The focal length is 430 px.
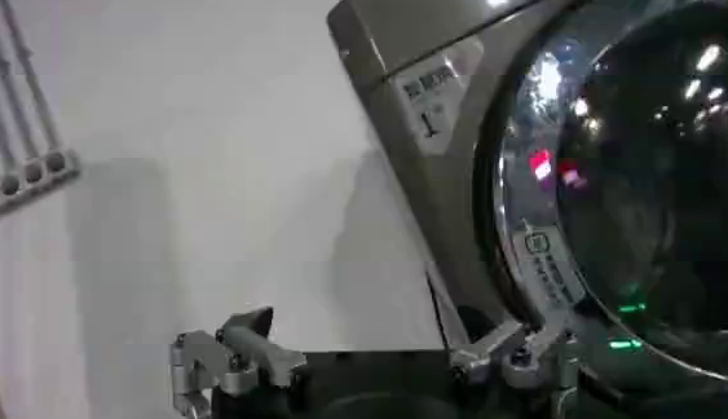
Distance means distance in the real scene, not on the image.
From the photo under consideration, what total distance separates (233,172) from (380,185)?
488 millimetres

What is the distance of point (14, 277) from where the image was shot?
1.47 m

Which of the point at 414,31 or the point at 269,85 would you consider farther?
the point at 269,85

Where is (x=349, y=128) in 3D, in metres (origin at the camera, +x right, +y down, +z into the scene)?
(-0.046, -0.254, 1.351)

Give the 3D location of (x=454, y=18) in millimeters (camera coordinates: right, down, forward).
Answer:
(117, -248, 561)

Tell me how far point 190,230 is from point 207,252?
3.76 inches

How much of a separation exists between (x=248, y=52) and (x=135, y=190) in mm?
611

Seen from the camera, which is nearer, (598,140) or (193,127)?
(598,140)

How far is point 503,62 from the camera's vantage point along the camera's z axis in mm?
547

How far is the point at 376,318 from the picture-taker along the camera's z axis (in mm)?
1279

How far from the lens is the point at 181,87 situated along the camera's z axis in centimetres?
145.0

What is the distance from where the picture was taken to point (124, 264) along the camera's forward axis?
1411 mm

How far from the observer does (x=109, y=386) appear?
137.5 centimetres

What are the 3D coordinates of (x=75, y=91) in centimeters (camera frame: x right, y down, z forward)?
(-104.8, -42.9, 151.0)

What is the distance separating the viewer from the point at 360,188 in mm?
1327

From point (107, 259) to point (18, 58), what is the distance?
33.65 inches

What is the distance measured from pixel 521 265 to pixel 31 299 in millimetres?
1670

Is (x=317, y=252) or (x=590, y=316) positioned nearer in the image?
(x=590, y=316)

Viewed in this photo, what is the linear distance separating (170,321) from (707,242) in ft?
4.55

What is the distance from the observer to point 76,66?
152.0cm

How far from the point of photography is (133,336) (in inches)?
54.34
